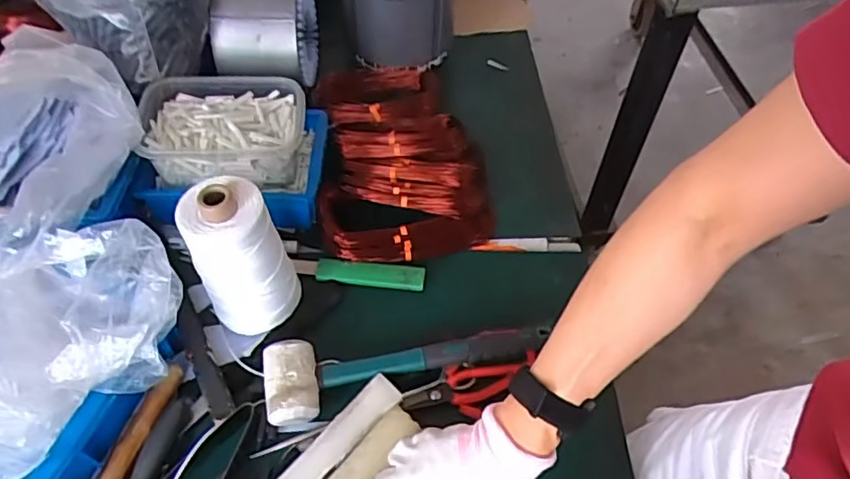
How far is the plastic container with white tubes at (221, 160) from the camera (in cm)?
64.6
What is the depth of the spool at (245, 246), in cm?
54.9
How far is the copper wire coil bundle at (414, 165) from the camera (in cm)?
72.5
